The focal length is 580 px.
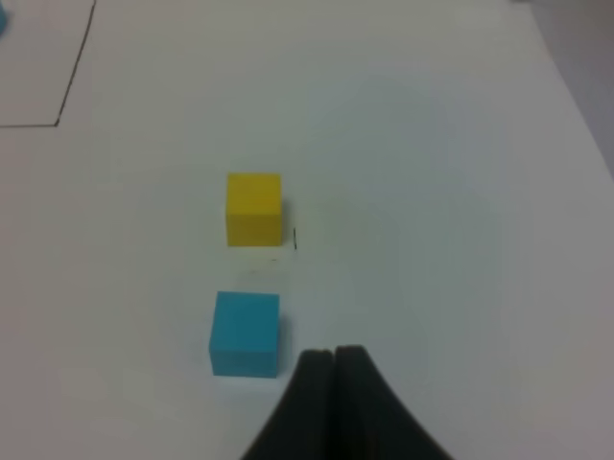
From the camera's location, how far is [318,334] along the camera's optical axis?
15.54 inches

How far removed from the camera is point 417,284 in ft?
1.388

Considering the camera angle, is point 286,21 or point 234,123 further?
point 286,21

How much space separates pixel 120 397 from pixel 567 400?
28.1 centimetres

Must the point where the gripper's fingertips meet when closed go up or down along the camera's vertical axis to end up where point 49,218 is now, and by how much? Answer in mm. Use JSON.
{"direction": "up", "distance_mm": 43}

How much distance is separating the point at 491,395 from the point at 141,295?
0.799 feet

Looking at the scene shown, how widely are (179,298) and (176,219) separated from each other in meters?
0.072

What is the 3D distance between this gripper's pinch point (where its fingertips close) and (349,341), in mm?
277

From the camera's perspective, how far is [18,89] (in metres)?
0.534

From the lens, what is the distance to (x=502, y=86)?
0.570m

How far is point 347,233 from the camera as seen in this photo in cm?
45.1

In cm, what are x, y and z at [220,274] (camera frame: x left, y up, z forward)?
(6.2, -3.0, 42.1)

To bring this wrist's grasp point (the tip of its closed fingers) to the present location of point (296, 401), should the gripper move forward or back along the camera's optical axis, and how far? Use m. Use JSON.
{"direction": "back", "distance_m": 0.026}

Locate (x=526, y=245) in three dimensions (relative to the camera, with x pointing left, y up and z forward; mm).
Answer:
(-171, -9, 449)

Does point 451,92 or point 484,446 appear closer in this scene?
point 484,446

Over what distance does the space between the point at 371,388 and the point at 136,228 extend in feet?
1.228

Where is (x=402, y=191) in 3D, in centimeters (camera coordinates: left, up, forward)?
(-8.1, 3.5, 48.1)

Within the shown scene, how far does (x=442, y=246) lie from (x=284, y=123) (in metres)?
0.185

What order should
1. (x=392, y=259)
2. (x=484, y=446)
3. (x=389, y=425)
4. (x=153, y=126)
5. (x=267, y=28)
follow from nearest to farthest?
(x=389, y=425) → (x=484, y=446) → (x=392, y=259) → (x=153, y=126) → (x=267, y=28)

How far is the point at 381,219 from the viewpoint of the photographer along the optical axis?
460mm

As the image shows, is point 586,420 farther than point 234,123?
No

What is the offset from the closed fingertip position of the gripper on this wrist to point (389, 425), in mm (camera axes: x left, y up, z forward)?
(-8, 2, -34)

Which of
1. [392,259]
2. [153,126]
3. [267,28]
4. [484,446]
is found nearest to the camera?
[484,446]

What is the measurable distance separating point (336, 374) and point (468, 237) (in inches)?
14.61

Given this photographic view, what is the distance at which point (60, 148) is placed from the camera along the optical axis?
491 millimetres

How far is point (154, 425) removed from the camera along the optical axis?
351 mm

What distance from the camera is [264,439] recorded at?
0.274 ft
